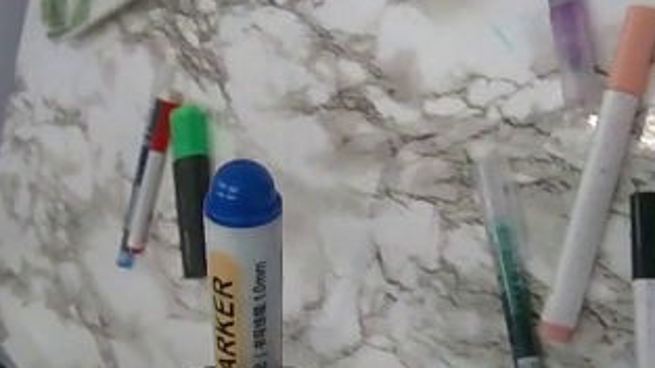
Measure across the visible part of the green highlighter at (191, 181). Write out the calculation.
Actual size ≈ 10.6 cm
Opposite edges: (191, 105), (191, 277)
Size in pixels = 277 - 105 = 172 px
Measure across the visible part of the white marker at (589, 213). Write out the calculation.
Actual size ≈ 12.2 cm
Opposite edges: (555, 339), (647, 6)
Size in pixels = sqrt((647 - 555)^2 + (339 - 6)^2) = 345 px
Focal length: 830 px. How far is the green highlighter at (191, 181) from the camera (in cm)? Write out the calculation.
Depth = focal length * actual size / size in pixels = 830 * 10.6 / 172 = 51.2 cm
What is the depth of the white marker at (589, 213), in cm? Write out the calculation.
Depth = focal length * actual size / size in pixels = 830 * 12.2 / 345 = 29.4 cm
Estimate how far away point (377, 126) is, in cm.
39.4
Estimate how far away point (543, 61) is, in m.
0.326
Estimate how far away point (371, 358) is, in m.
0.388
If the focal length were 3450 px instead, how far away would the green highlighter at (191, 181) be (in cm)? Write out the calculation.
Depth = focal length * actual size / size in pixels = 3450 * 10.6 / 172 = 212.6 cm
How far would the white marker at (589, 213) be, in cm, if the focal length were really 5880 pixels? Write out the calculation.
Depth = focal length * actual size / size in pixels = 5880 * 12.2 / 345 = 207.9 cm
